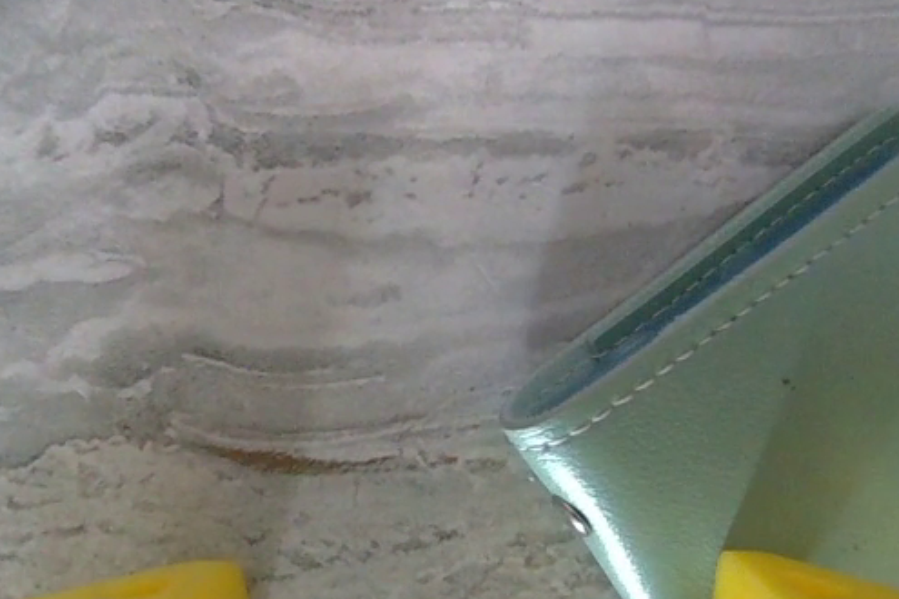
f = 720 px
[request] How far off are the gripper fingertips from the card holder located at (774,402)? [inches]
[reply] About 1.8 in
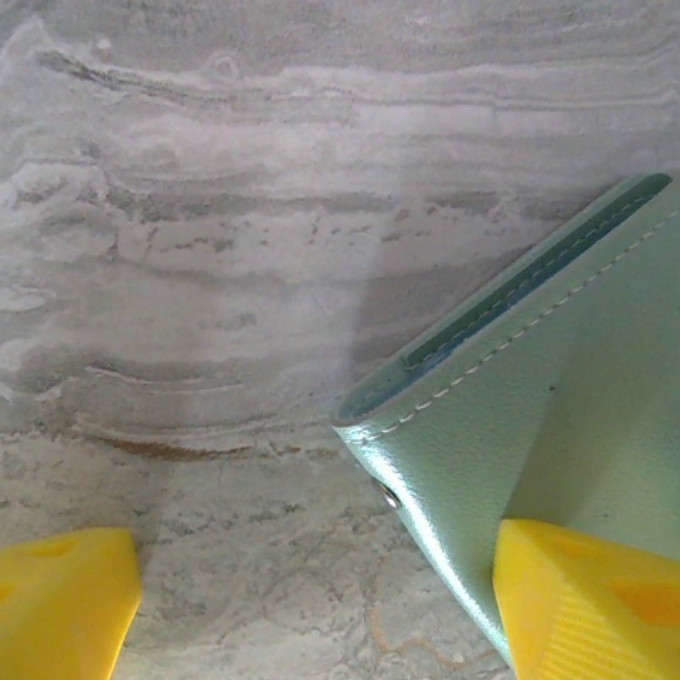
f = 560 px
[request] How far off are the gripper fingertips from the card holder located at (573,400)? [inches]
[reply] About 1.9 in
